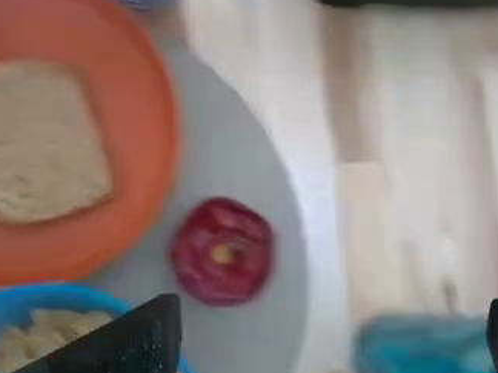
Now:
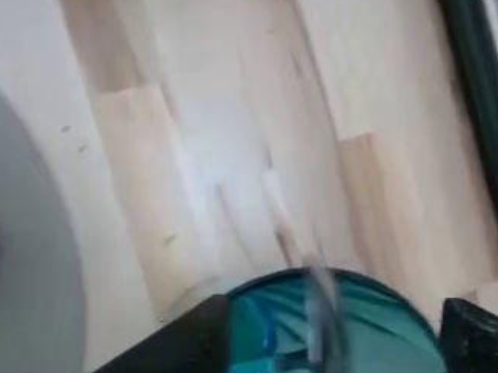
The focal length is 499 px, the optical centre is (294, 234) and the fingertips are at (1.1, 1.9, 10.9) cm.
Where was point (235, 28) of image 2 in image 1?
[439, 129]
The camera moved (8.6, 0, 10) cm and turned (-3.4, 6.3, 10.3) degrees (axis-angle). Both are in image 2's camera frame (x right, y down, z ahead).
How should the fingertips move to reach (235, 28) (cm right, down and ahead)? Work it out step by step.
Same point in image 1: (439, 129)
Lens distortion: small
With the camera's turn undone = (439, 129) rotated by (3.4, -6.3, -10.3) degrees = (360, 81)
Disparity in x = 360 - 235 = 125 px
Pixels from centre = 360 - 294 = 66 px
Depth = (focal length · move right - pixels from centre · move ahead) / disparity = (499 · 8.6 - 66 · 10) / 125 = (4291.4 - 660) / 125 = 3631.4 / 125 = 29.1 cm
Right of the camera = (x - centre x) · depth / focal length = (235 - 294) · 29.1 / 499 = -3.4 cm
Down from the camera = (y - centre y) · depth / focal length = (28 - 234) · 29.1 / 499 = -12.0 cm
From the fingertips = (right, down, depth) - fingertips = (-3.4, -12.0, 29.1) - (1.1, 1.9, 10.9) = (-4.5, -13.9, 18.2) cm
Between the fingers? no
